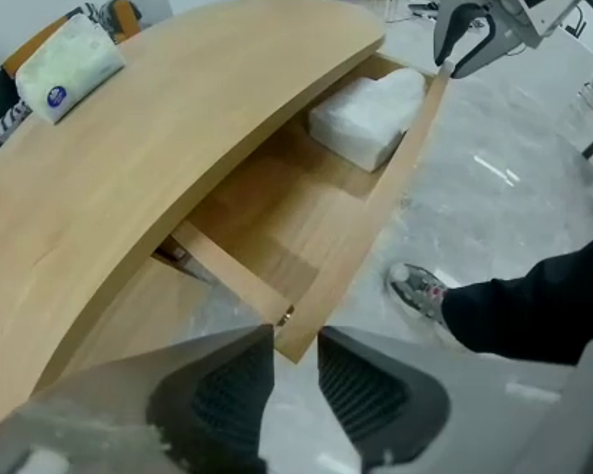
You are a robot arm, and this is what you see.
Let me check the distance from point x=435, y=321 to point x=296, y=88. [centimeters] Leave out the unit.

52.9

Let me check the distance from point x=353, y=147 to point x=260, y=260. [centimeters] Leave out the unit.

14.3

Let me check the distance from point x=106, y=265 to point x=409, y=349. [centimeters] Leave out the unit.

14.8

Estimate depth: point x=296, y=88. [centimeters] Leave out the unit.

14.3

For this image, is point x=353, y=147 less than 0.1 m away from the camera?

nope

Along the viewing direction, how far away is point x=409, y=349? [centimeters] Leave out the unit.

7.5

